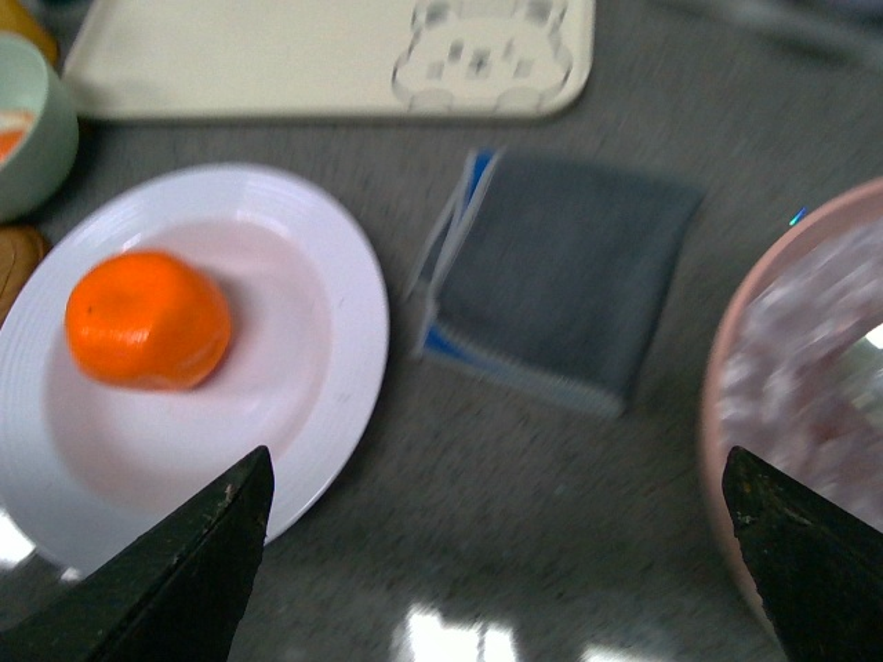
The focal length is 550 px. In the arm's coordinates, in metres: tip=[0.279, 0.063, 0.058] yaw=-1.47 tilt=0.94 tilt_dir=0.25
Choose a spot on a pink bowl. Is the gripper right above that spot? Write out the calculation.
Pink bowl: pixel (857, 207)
Where the gripper would land: (527, 530)
Gap right in the picture: about 0.122 m
Gap up in the picture: about 0.098 m
Picture right, in the arm's axes = (cos(yaw), sin(yaw)) = (cos(-1.47), sin(-1.47)) = (0.101, -0.995)
Picture up, in the arm's axes = (-sin(yaw), cos(yaw)) = (0.995, 0.101)
Move = gap right * picture right + gap up * picture up = 0.122 * (0.101, -0.995) + 0.098 * (0.995, 0.101) = (0.110, -0.111) m
Goal = tip + move = (0.279, 0.063) + (0.110, -0.111) = (0.389, -0.048) m
Distance to move = sqrt(0.110^2 + (-0.111)^2) = 0.156 m
Lined up (within 0.02 m)? 0.156 >= 0.02, so no
